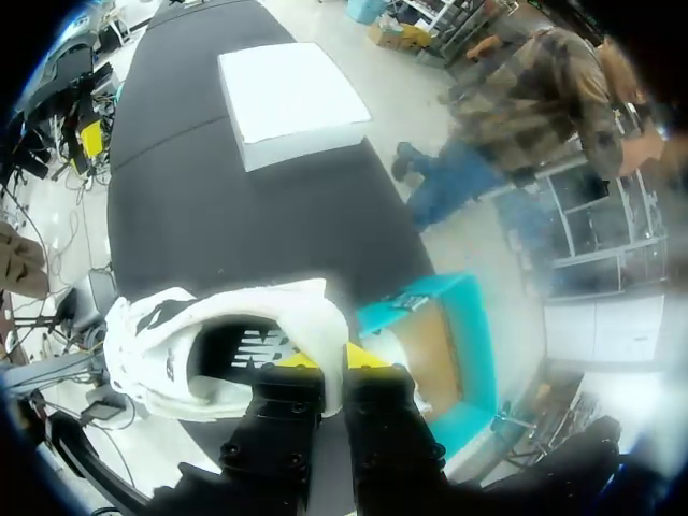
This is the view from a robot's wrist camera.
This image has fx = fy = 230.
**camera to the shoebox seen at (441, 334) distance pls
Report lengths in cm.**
Approx. 50.7 centimeters.

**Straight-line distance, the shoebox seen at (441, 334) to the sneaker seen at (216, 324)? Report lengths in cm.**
Approx. 53.2 centimeters.

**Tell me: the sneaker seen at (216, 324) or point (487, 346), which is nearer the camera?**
The sneaker seen at (216, 324).

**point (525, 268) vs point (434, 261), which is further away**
Point (525, 268).

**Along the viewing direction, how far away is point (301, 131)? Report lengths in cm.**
Approx. 38.7 centimeters.

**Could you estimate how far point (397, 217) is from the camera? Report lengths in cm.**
Approx. 52.3 centimeters.

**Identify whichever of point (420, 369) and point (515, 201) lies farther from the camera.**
Point (515, 201).

